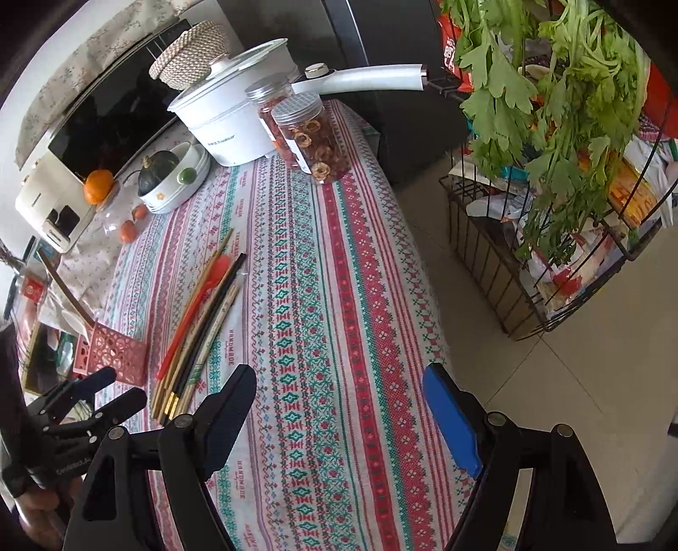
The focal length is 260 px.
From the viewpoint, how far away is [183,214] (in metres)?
0.403

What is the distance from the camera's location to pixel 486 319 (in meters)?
0.476

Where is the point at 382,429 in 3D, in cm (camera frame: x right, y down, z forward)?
(3.3, 10.1, 18.3)

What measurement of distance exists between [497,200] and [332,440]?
0.329 m

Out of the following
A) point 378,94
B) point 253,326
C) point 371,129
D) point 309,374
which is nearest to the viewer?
point 309,374

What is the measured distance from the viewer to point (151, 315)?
327mm

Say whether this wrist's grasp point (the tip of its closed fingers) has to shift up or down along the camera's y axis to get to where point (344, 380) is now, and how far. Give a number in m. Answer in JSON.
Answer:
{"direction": "down", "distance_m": 0.032}

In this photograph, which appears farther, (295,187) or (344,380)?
(295,187)

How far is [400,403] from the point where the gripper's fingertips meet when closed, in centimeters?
8.6

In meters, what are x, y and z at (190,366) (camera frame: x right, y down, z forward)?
(-0.177, 0.081, 0.263)

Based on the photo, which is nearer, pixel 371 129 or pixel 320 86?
pixel 320 86

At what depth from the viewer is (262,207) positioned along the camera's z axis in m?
0.336

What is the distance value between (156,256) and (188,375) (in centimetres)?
25.5

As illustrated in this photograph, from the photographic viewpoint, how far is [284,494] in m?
0.177

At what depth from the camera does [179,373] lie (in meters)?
0.262

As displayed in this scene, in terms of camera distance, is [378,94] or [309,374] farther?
[378,94]

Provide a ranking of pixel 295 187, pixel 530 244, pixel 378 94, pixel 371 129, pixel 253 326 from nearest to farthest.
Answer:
1. pixel 530 244
2. pixel 253 326
3. pixel 295 187
4. pixel 378 94
5. pixel 371 129

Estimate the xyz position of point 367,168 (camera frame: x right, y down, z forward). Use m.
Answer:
(0.034, -0.168, 0.309)

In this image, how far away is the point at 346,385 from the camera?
8.27 inches

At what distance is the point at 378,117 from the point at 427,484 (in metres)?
0.606

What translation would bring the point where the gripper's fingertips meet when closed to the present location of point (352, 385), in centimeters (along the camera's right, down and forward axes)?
(0.9, 3.5, 7.9)

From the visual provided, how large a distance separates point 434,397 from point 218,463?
0.279ft

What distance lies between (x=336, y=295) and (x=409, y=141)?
517 mm

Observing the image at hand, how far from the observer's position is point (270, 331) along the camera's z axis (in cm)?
25.4

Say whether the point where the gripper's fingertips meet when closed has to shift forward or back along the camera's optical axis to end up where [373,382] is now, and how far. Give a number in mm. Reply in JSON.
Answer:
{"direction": "forward", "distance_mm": 71}

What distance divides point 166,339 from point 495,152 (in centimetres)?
40.0

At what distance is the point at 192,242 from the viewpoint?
1.175 ft
